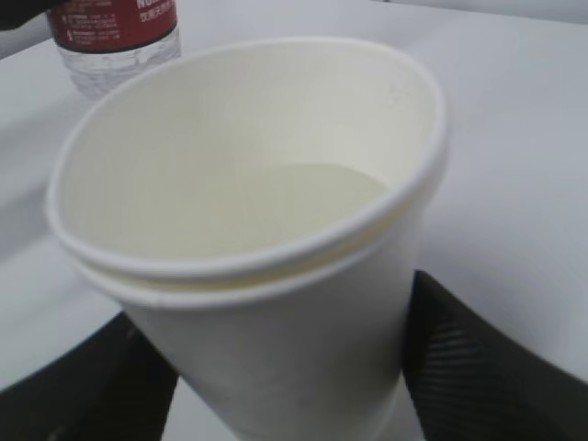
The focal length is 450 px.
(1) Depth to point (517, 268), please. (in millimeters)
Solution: Approximately 172 mm.
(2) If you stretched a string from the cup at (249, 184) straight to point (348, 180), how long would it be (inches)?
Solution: approx 1.1 in
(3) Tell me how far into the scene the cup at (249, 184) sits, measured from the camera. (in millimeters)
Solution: Its depth is about 128 mm.
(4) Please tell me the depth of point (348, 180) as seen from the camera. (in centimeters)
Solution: Roughly 12.1 cm from the viewpoint.
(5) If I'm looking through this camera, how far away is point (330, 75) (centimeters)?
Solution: Close to 11.0 cm.
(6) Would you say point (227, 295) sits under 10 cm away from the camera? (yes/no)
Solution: Yes.
